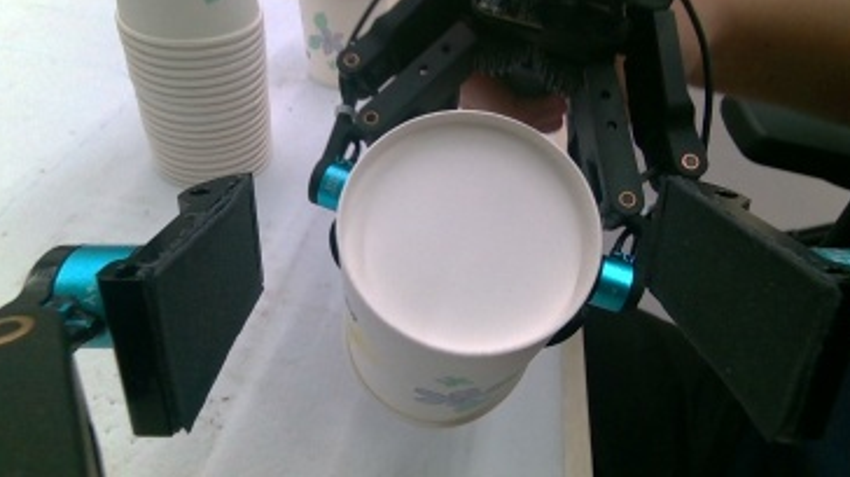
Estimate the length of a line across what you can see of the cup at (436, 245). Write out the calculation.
Actual size ≈ 5.4 cm
Edges: (351, 173), (547, 340)
Size in the image = √((547 - 351)² + (340 - 173)²) = 257 px
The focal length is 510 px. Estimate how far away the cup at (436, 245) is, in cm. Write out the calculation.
Distance = focal length · actual size / size in the image = 510 · 5.4 / 257 = 10.7 cm
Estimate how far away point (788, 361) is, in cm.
6.5
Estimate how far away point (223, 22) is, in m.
0.242
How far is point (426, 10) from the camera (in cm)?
16.4
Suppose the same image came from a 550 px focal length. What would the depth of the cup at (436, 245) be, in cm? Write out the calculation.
Distance = focal length · actual size / size in the image = 550 · 5.4 / 257 = 11.6 cm
